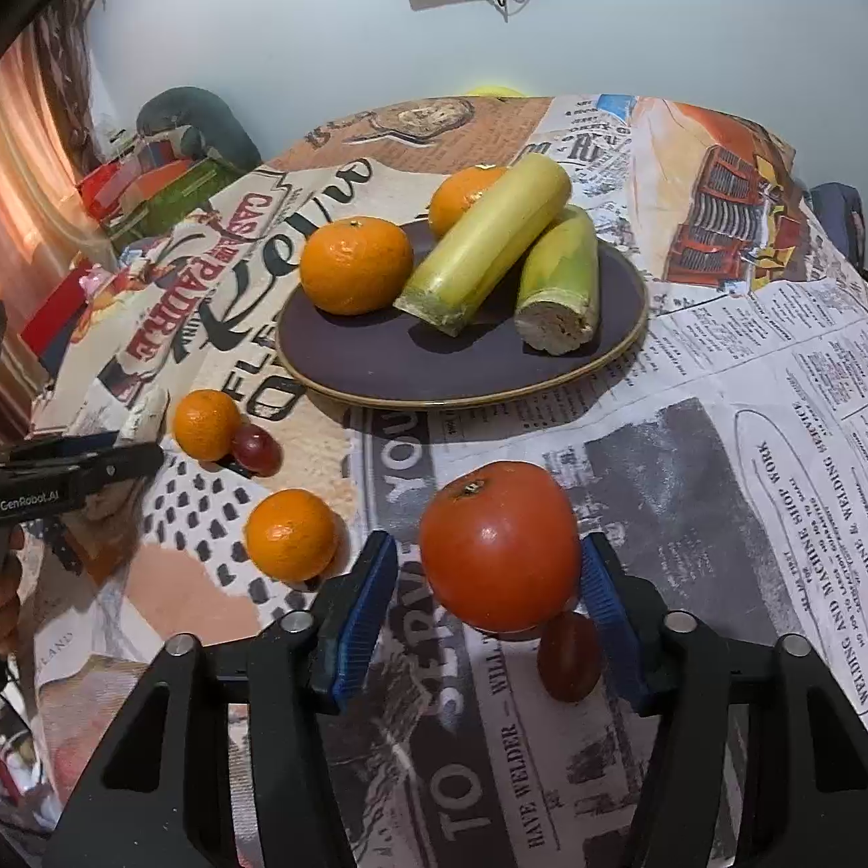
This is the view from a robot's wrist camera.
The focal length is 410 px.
Accounting for perspective, the smaller of the grape @ (257, 450) and the red tomato @ (498, 535) is the grape.
Pushing the grape @ (257, 450) to the red tomato @ (498, 535) moves it, in depth from the camera, closer
compared to the red tomato @ (498, 535), the grape @ (257, 450) is more to the left in this shot.
Pushing the red tomato @ (498, 535) to the dark plate @ (387, 356) moves it, in depth from the camera, farther
